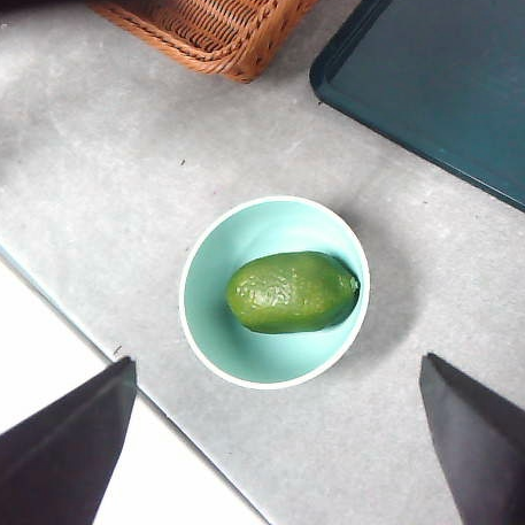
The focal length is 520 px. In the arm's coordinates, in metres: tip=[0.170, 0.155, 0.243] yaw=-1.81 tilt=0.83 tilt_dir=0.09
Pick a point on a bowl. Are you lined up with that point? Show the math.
Bowl: at (217, 261)
Going straight down, the gripper lands at: (396, 433)
Gap right in the image: about -0.106 m
Gap up in the image: about 0.109 m
Image right, in the arm's axes = (cos(yaw), sin(yaw)) = (cos(-1.81), sin(-1.81)) = (-0.237, -0.972)
Image up, in the arm's axes = (-sin(yaw), cos(yaw)) = (0.972, -0.237)
Move = gap right * image right + gap up * image up = -0.106 * (-0.237, -0.972) + 0.109 * (0.972, -0.237) = (0.131, 0.077) m
New position = tip + move = (0.170, 0.155) + (0.131, 0.077) = (0.301, 0.232) m
Length of the move = sqrt(0.131^2 + 0.077^2) = 0.152 m
Lined up (within 0.02 m)? 0.152 >= 0.02, so no
